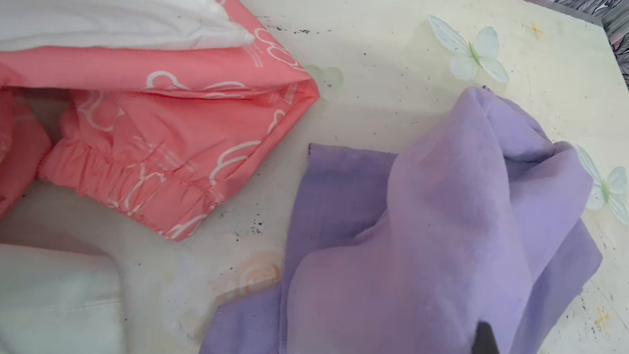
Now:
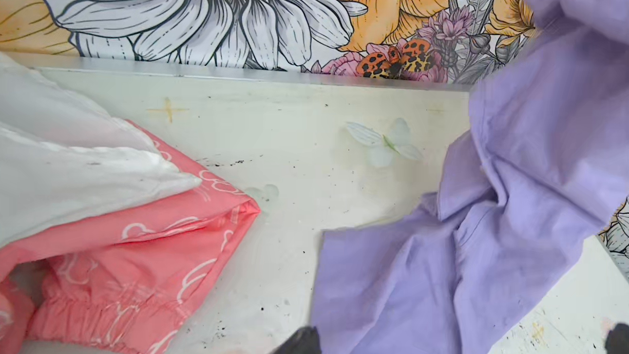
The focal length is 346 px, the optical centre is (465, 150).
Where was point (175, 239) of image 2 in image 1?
[216, 105]
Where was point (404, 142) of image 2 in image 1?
[491, 57]
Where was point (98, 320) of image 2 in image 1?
[117, 179]
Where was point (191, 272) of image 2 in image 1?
[230, 149]
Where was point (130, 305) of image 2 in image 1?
[155, 171]
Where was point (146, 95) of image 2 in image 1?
out of view
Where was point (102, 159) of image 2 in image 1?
out of view
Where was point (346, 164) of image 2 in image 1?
[423, 66]
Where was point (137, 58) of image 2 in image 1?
out of view
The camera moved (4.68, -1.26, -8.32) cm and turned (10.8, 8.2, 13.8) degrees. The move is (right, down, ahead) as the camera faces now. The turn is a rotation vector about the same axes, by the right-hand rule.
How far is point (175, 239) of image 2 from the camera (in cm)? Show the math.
Match in image 1: (216, 105)
Lens distortion: small
Without the rotation = (216, 105) rotated by (-10.8, -8.2, -13.8) degrees = (133, 244)
Parallax in x = 133 - 175 = -42 px
Pixels from centre = 133 - 465 = -332 px
Depth = (focal length · move right - pixels from centre · move ahead) / parallax = (346 · 4.68 - (-332) · (-8.32)) / (-42) = (1619.28 - 2762.24) / (-42) = -1142.96 / (-42) = 27.2 cm
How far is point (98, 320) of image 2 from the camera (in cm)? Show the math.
Match in image 1: (117, 179)
Lens distortion: small, but non-square pixels can throw off triangulation
Depth ≈ 23.4 cm
